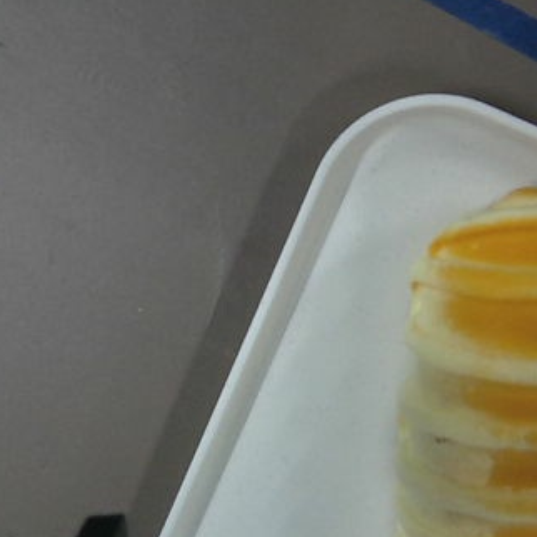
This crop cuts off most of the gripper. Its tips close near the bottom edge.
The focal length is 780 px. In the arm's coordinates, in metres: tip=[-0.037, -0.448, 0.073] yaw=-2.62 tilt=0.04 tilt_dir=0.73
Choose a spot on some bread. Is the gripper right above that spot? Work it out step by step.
Bread: pixel (532, 397)
Going straight down, the gripper lands at: (351, 409)
Offset right in the image ≈ 0.044 m
Offset up in the image ≈ 0.016 m
Image right, in the arm's axes = (cos(yaw), sin(yaw)) = (cos(-2.62), sin(-2.62)) = (-0.867, -0.498)
Image up, in the arm's axes = (-sin(yaw), cos(yaw)) = (0.498, -0.867)
Move = offset right × image right + offset up × image up = 0.044 × (-0.867, -0.498) + 0.016 × (0.498, -0.867) = (-0.030, -0.036) m
Goal = tip + move = (-0.037, -0.448) + (-0.030, -0.036) = (-0.067, -0.484) m
Length of the move = √((-0.030)² + (-0.036)²) = 0.047 m
Lined up (within 0.02 m)? 0.047 ≥ 0.02, so no
